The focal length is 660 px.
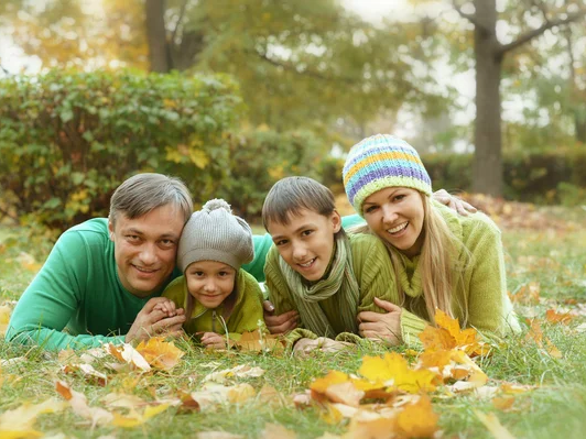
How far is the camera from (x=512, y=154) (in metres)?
17.1

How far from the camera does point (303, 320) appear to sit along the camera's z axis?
319 cm

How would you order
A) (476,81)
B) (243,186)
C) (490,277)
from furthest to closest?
(476,81)
(243,186)
(490,277)

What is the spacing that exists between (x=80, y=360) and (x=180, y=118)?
3.66m

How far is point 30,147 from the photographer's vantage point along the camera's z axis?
5733 mm

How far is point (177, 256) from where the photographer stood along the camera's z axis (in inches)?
120

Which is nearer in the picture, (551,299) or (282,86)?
(551,299)

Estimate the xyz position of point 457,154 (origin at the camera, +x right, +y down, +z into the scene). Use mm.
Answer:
(4321, -1706, 17551)

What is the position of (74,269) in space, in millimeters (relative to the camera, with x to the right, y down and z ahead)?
(-1009, 229, 3045)

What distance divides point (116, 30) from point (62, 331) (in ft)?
44.1

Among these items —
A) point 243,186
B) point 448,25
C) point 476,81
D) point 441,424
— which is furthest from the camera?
point 448,25

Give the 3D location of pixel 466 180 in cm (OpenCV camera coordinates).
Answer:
(443, -98, 1708)

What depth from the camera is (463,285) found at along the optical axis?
3.11 meters

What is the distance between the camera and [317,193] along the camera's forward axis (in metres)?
2.96

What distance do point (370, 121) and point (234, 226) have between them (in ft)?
43.1

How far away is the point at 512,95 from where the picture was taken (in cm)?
2120

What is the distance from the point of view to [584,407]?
174cm

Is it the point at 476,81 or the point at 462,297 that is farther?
the point at 476,81

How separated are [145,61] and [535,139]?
11623mm

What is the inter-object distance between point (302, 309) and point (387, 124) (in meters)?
36.5

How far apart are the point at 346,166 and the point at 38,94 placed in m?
3.62

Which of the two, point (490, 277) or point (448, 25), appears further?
point (448, 25)

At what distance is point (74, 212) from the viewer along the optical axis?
19.0 feet
